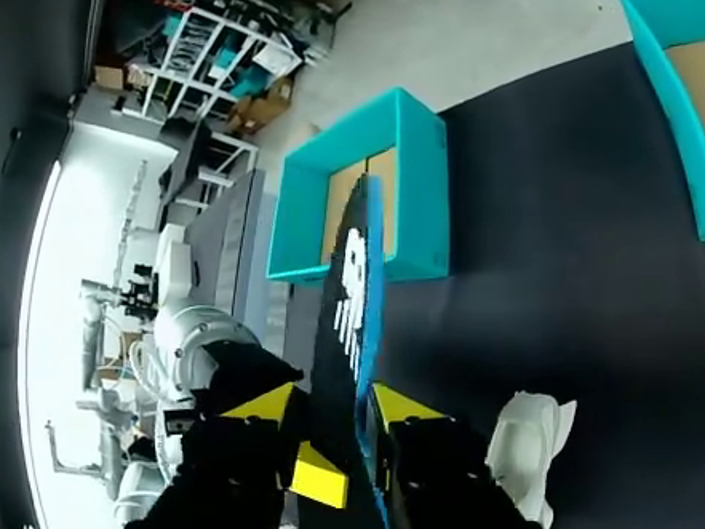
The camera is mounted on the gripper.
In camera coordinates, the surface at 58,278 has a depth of 10.2 ft.
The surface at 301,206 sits 2.6 ft from the camera.
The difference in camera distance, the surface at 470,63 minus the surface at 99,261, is -6.5 ft.
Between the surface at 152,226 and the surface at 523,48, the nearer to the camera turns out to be the surface at 523,48.
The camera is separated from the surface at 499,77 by 4.5 ft.
